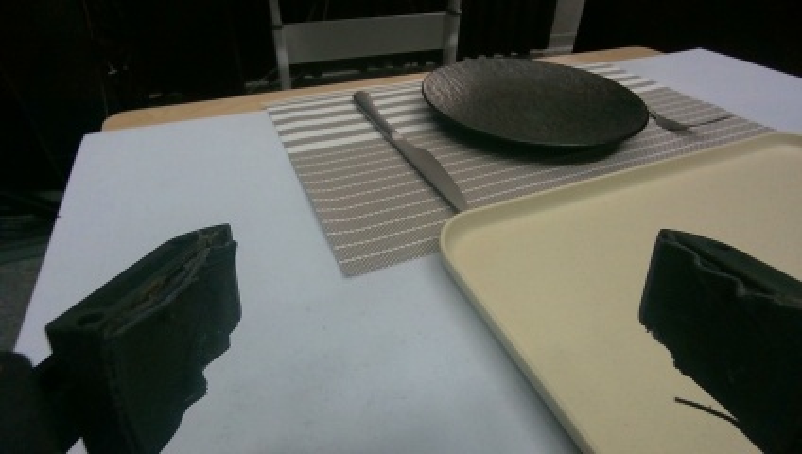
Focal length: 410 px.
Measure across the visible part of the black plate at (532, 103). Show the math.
Physical span ~ 20.3 cm
Opposite edges: (422, 85), (646, 121)
Span in pixels = sqrt((646 - 422)**2 + (121 - 85)**2) = 227 px
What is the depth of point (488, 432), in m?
0.17
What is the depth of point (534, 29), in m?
2.51
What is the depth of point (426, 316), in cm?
21.1
